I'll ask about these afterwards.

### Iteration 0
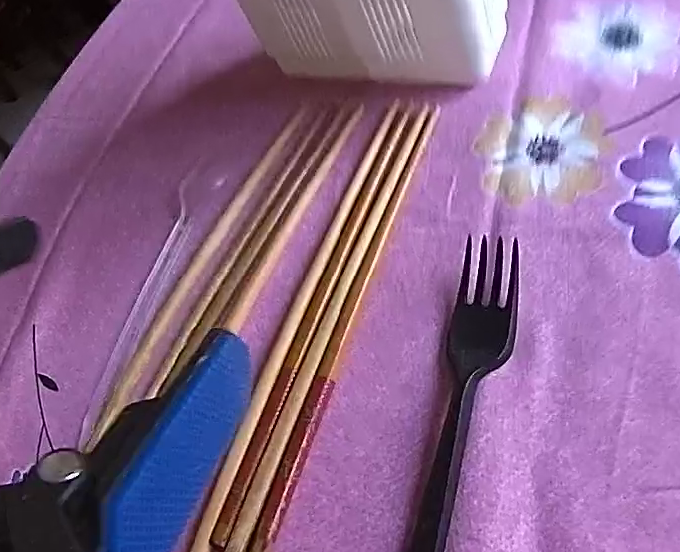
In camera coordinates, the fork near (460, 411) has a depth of 21.8 cm.

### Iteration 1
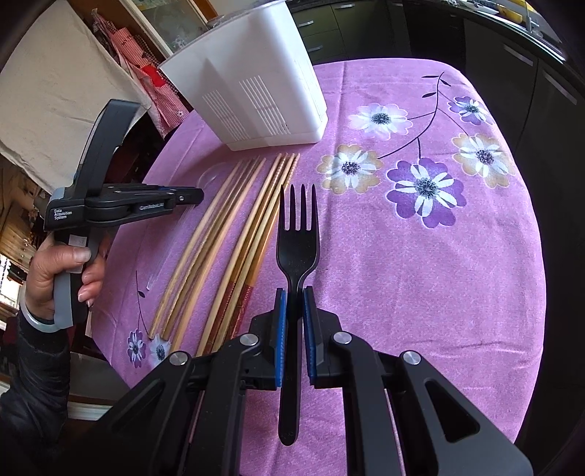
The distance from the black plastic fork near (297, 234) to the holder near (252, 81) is 14.9 cm.
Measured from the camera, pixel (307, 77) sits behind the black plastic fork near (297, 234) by 3.3 cm.
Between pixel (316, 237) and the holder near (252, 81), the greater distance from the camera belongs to the holder near (252, 81).

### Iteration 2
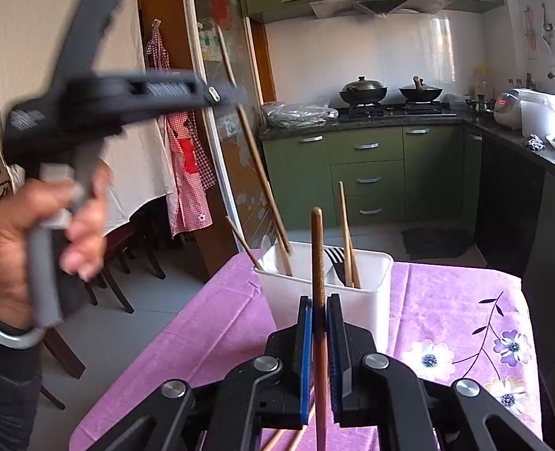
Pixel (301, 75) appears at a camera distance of 203.7 cm.

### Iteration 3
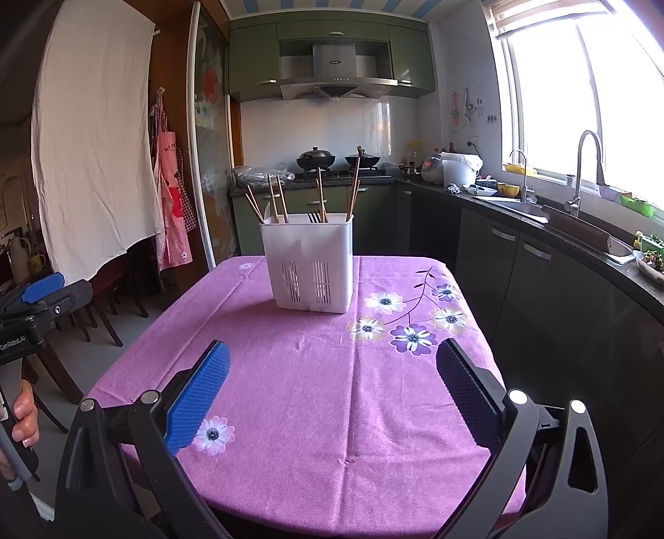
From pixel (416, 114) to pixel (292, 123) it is 124.0 cm.
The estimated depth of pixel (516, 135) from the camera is 118.1 cm.
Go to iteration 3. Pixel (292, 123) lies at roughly 205.3 cm from the camera.
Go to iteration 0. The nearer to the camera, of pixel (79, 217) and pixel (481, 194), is pixel (481, 194).
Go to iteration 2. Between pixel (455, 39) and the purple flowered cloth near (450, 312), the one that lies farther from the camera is pixel (455, 39).
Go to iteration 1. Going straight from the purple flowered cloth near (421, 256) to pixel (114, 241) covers 47.2 cm.
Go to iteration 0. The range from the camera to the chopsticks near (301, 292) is 27.1 cm.
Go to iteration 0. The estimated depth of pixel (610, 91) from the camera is 26.4 cm.
